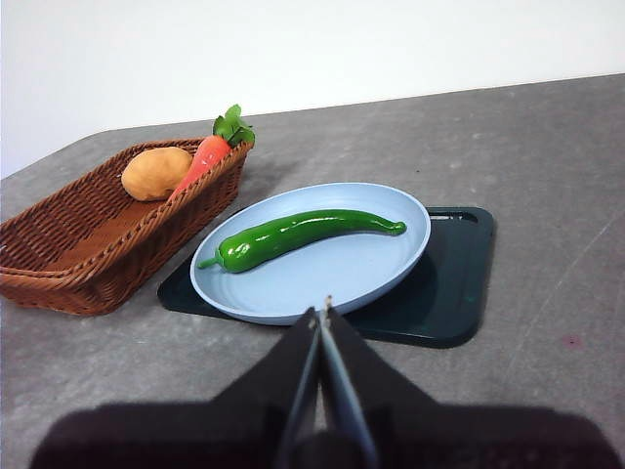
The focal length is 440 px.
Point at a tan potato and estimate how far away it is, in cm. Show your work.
Location: (154, 171)
Endpoints: (134, 198), (174, 146)
Size in the image = sqrt((174 - 134)**2 + (198 - 146)**2) = 66 px
Physical size ~ 7.9 cm
Distance = focal length * physical size / size in the image = 440 * 7.9 / 66 = 52.7 cm
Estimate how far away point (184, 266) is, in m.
0.42
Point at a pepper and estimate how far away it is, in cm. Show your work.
Location: (270, 239)
Endpoints: (215, 255), (379, 216)
Size in the image = sqrt((379 - 215)**2 + (255 - 216)**2) = 169 px
Physical size ~ 14.6 cm
Distance = focal length * physical size / size in the image = 440 * 14.6 / 169 = 38.0 cm
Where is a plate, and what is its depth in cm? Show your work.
Location: (354, 268)
Endpoints: (190, 277), (429, 229)
Size in the image = sqrt((429 - 190)**2 + (277 - 229)**2) = 244 px
Physical size ~ 19.0 cm
Distance = focal length * physical size / size in the image = 440 * 19.0 / 244 = 34.3 cm
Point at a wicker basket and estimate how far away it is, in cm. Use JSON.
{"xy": [79, 251], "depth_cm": 48.0}
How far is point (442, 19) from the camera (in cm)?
64.9
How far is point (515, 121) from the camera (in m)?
0.55
